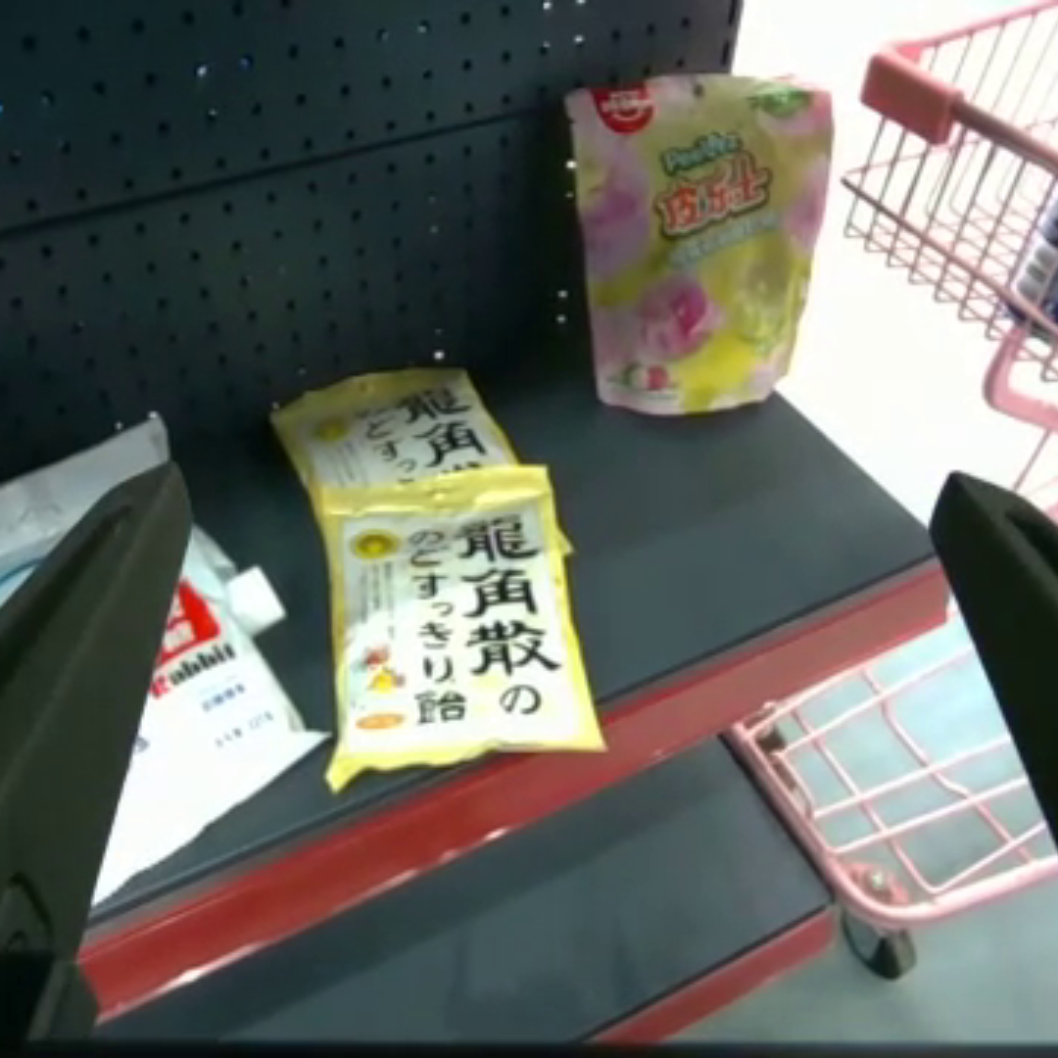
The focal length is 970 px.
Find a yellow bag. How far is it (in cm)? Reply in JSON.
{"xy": [459, 677], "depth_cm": 47.2}
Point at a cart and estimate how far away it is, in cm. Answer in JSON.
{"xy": [880, 753], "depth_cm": 104.5}
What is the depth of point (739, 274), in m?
0.600
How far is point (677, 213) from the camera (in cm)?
57.6
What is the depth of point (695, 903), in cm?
81.4
